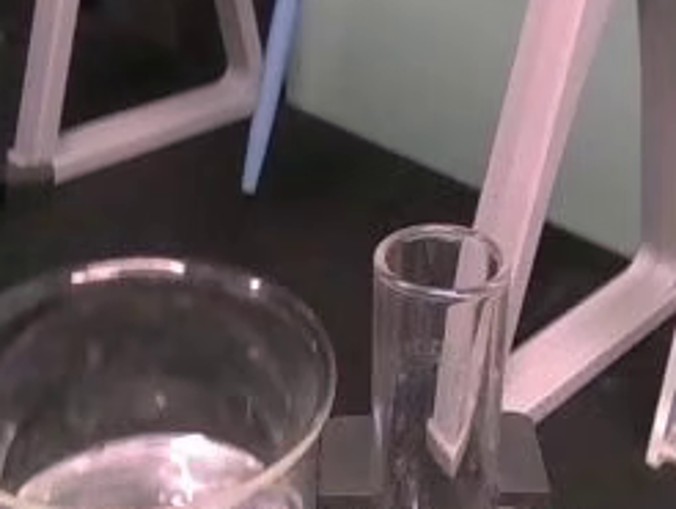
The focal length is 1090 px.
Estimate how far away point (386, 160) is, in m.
0.612
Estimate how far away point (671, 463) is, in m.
0.395
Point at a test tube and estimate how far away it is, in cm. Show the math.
Pixel: (441, 273)
Endpoints: (377, 447), (496, 447)
Span in pixels = 496 - 377 = 119 px
Actual span ~ 1.6 cm
Distance from the camera = focal length * actual span / span in pixels = 1090 * 1.6 / 119 = 14.7 cm
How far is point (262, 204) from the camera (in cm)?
55.9
